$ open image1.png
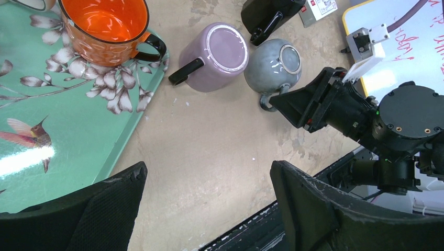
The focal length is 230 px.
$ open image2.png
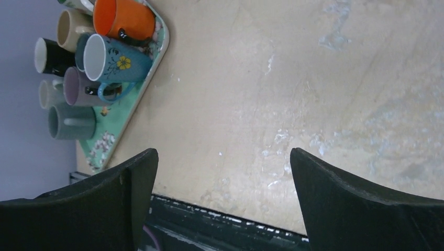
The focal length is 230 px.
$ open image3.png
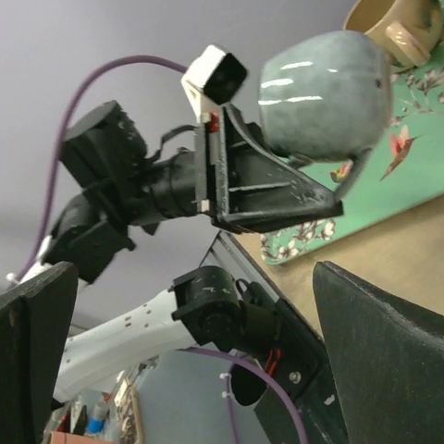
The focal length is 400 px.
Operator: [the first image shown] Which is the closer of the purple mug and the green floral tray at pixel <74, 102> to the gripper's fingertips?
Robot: purple mug
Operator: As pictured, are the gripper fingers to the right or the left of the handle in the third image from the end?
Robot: right
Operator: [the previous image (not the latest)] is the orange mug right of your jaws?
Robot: no
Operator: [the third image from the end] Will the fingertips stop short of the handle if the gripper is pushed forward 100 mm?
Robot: yes
